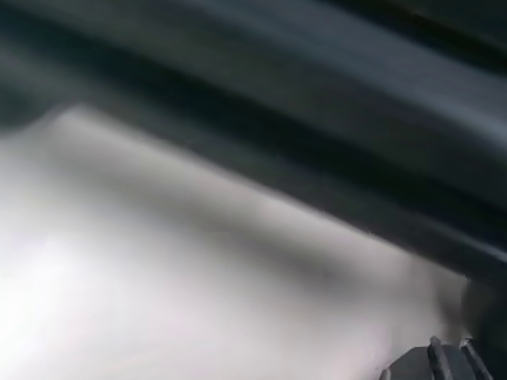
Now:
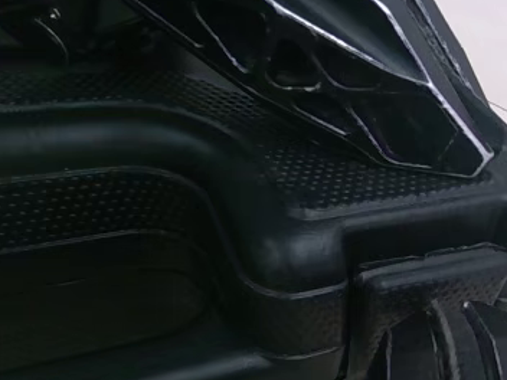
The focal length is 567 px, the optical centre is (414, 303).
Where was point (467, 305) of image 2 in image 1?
on the gripper
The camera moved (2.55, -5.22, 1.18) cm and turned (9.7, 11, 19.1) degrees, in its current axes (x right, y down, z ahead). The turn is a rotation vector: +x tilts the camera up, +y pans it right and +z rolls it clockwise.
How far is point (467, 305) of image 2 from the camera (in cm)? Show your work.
Match in image 1: it moves with the camera, so can't triangulate
Depth ≈ 7.9 cm
